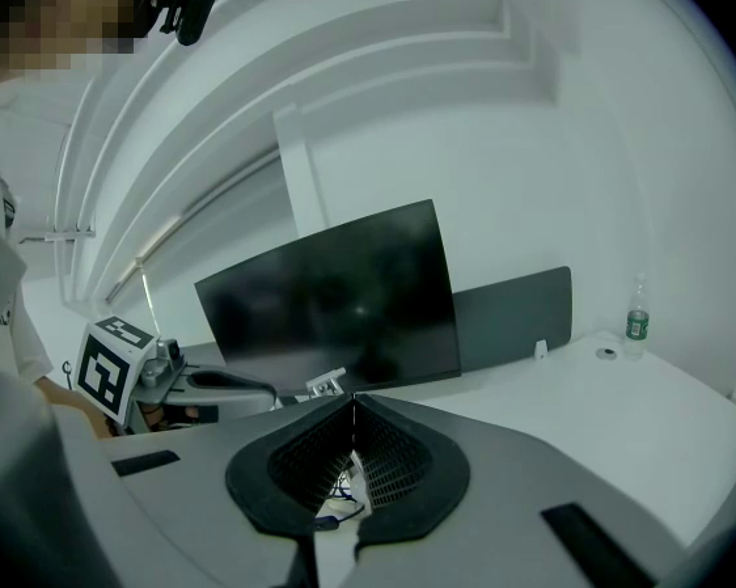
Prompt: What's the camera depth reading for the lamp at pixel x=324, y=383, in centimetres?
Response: 24.6

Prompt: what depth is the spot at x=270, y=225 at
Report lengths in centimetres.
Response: 79.5

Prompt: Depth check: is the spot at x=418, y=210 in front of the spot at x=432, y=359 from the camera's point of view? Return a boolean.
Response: true

